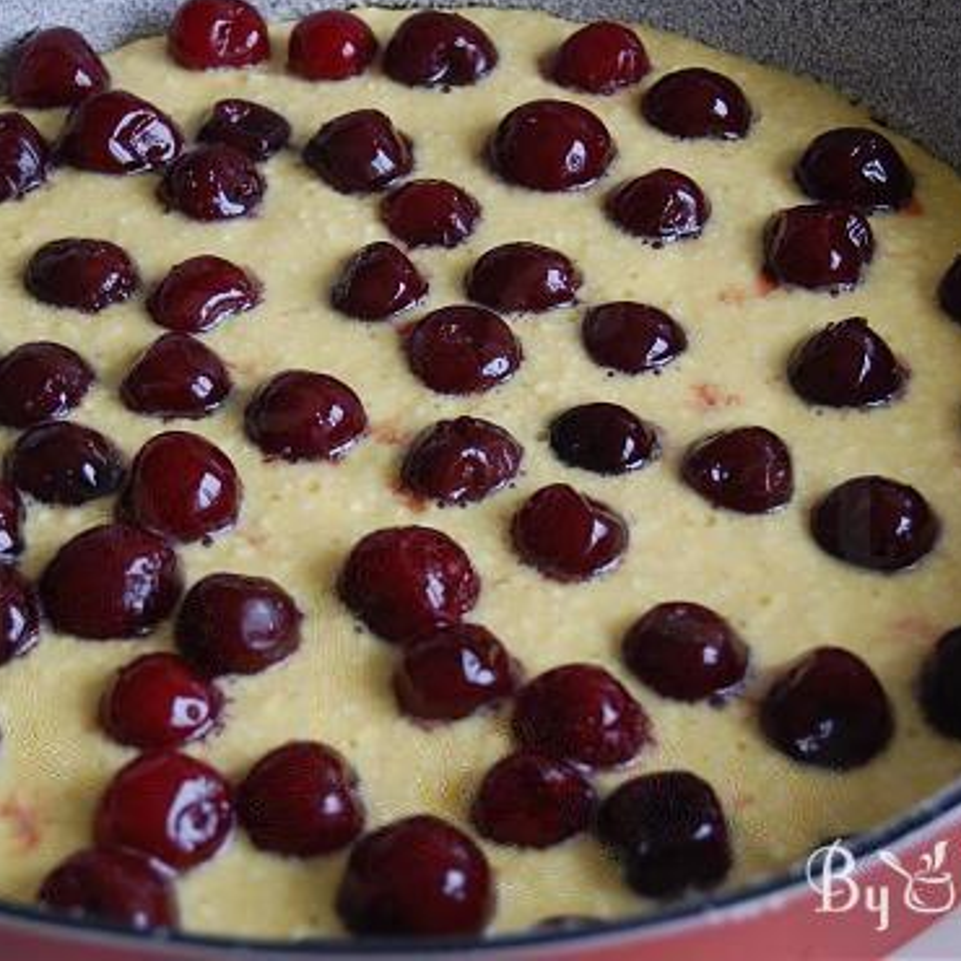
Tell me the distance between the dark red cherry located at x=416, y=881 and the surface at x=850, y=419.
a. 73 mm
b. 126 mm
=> b. 126 mm
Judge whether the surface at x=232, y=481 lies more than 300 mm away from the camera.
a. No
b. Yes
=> b. Yes
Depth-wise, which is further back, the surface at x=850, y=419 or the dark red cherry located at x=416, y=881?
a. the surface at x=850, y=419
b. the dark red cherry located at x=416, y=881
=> a. the surface at x=850, y=419
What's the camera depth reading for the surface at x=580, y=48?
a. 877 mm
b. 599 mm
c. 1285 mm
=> b. 599 mm
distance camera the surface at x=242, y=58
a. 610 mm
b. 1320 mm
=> a. 610 mm
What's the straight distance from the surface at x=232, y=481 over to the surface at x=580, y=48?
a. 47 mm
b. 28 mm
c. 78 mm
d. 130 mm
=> d. 130 mm
